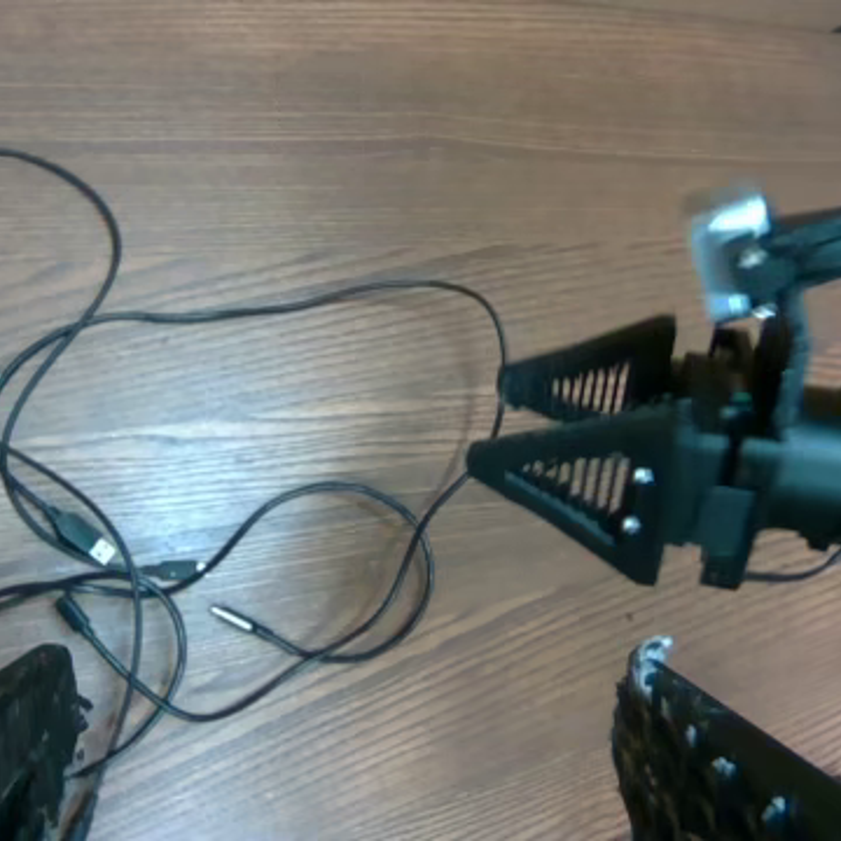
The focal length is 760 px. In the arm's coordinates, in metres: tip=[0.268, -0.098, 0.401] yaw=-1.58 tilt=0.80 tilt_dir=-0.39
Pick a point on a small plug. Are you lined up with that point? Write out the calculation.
Small plug: pixel (78, 533)
Where the gripper would land if lowered vertically: (111, 644)
Offset right in the picture ≈ -0.027 m
Offset up in the picture ≈ 0.066 m
Picture right, in the arm's axes = (cos(yaw), sin(yaw)) = (cos(-1.58), sin(-1.58)) = (-0.009, -1.000)
Picture up, in the arm's axes = (-sin(yaw), cos(yaw)) = (1.000, -0.009)
Move = offset right · picture right + offset up · picture up = -0.027 · (-0.009, -1.000) + 0.066 · (1.000, -0.009) = (0.066, 0.026) m
Target = tip + move = (0.268, -0.098) + (0.066, 0.026) = (0.334, -0.072) m
Length of the move = √(0.066² + 0.026²) = 0.071 m
Lined up (within 0.02 m)? 0.071 ≥ 0.02, so no
